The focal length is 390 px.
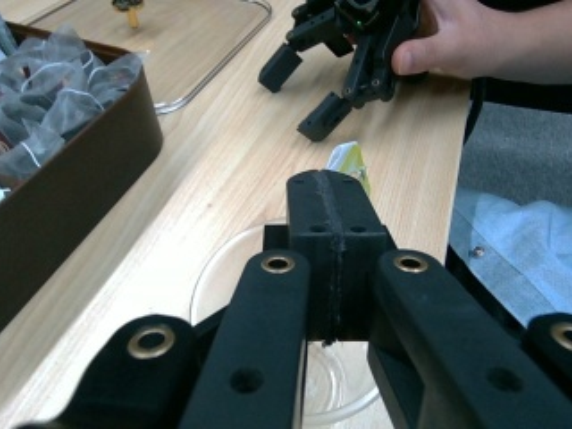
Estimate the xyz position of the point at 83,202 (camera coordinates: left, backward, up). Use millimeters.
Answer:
(126, -243, 7)

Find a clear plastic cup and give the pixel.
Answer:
(211, 269)

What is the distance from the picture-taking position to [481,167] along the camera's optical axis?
3.866 feet

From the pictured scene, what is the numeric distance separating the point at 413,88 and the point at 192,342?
14.13 inches

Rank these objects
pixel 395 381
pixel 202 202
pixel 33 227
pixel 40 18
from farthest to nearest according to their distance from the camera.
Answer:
pixel 40 18, pixel 202 202, pixel 33 227, pixel 395 381

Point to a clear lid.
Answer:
[210,43]

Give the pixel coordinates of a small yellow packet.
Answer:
(347, 161)

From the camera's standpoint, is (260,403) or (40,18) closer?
(260,403)

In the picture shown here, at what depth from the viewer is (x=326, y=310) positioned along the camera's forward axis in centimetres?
9.1

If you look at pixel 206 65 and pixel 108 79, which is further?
pixel 206 65

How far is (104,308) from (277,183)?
0.14m

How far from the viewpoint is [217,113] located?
34.1 cm

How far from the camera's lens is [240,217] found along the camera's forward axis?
10.55 inches

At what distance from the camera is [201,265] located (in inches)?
9.57

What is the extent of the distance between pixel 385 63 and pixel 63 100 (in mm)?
215

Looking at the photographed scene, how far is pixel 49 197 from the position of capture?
218mm

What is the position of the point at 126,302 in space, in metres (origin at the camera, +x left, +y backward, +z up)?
(0.093, -0.227, -0.052)

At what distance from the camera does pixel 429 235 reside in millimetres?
258

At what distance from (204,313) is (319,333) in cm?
14.5

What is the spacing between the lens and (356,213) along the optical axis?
10.0 cm
